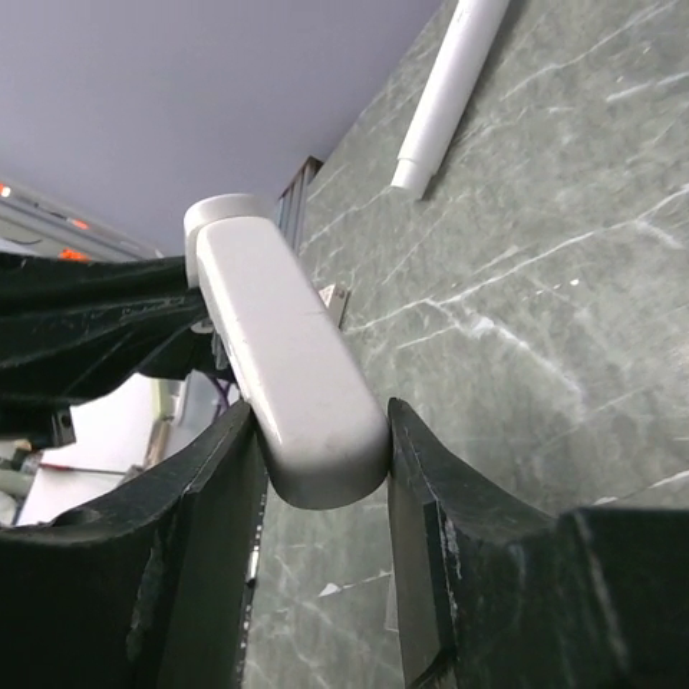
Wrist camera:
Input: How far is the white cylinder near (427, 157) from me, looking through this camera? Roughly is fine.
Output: Approximately 40 cm
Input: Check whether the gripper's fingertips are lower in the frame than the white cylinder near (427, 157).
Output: Yes
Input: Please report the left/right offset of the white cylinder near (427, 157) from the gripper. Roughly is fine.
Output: Right: 6 cm
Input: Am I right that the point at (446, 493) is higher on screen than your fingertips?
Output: No
